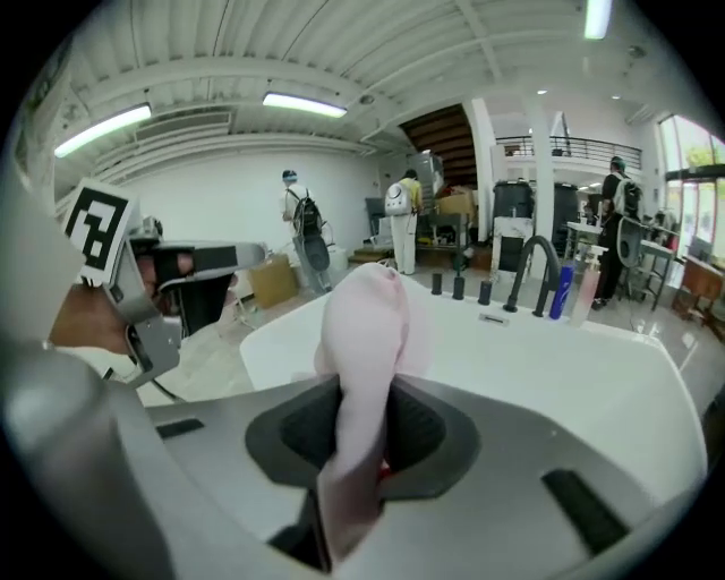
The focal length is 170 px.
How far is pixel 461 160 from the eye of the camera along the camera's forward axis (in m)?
2.912

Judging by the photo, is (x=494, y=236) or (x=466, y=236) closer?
(x=494, y=236)

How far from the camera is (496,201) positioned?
2.071 metres

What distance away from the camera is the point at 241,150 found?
6.282 feet

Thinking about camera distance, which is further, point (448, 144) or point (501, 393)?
point (448, 144)

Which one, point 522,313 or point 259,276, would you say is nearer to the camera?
point 522,313

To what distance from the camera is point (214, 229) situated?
2069 mm

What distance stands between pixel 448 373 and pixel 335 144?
3.980 metres

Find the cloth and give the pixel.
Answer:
[366,323]

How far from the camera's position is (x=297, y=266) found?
104.14 inches

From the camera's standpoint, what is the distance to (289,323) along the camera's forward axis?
2.361ft

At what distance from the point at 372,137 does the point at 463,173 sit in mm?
2205

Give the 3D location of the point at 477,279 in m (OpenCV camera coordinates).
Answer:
(1.502, -0.156, 2.090)

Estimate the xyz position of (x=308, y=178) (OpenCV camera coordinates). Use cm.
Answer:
(-117.3, -225.8, 297.3)

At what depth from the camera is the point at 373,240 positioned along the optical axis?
3041 mm

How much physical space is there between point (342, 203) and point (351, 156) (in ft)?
4.065

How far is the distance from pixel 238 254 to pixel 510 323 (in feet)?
2.410

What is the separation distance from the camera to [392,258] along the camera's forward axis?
3.192 meters
